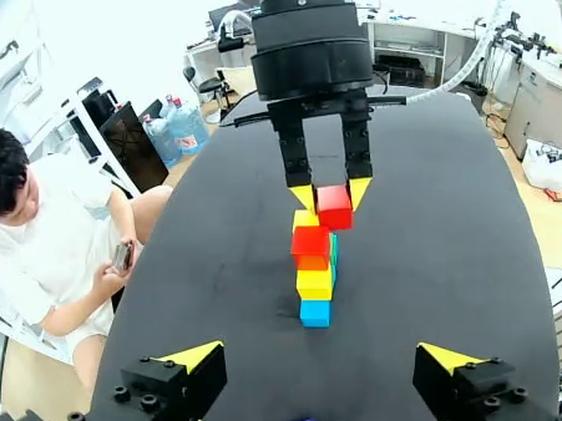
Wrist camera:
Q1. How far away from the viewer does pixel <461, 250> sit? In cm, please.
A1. It's about 30.0 cm away.

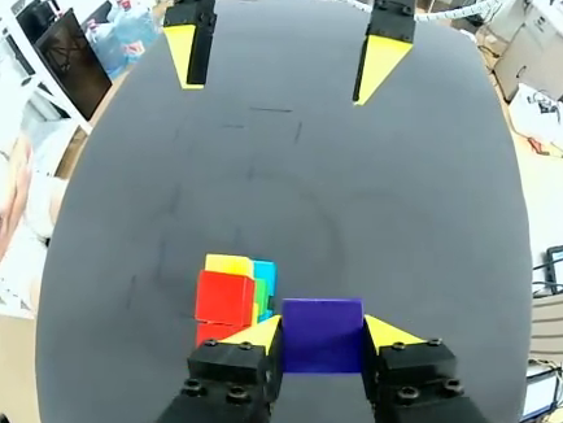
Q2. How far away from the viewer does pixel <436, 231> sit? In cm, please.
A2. It's about 27.5 cm away.

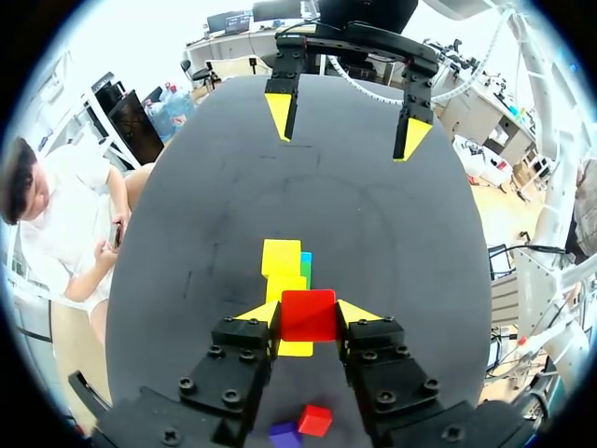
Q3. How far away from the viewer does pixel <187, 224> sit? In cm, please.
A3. It's about 26.0 cm away.

